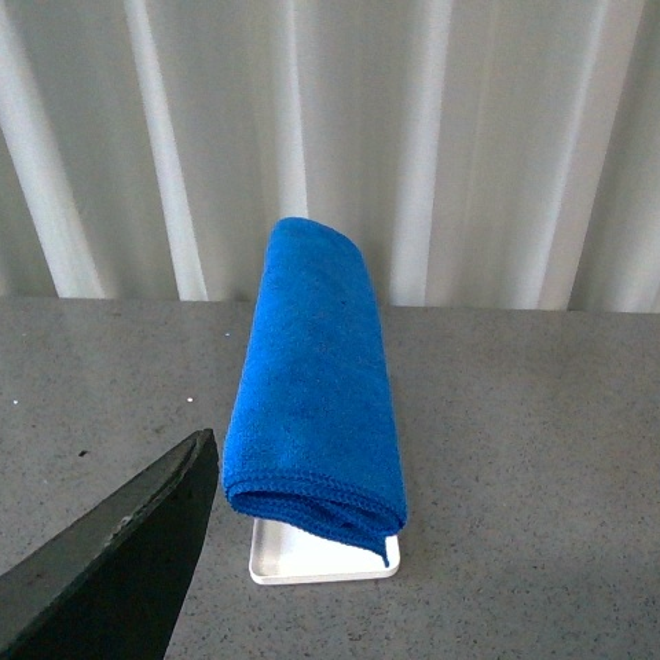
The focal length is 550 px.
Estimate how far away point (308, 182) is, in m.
0.639
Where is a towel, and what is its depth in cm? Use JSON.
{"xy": [314, 385], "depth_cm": 33.5}
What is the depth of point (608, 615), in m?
0.367
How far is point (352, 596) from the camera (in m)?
0.372
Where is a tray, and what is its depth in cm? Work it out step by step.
Pixel: (301, 556)
Edges: (250, 550), (397, 567)
Size in the image = √((397 − 250)² + (567 − 550)²) = 148 px
True size ≈ 10.8 cm
Depth = focal length × true size / size in the image = 550 × 10.8 / 148 = 40.1 cm
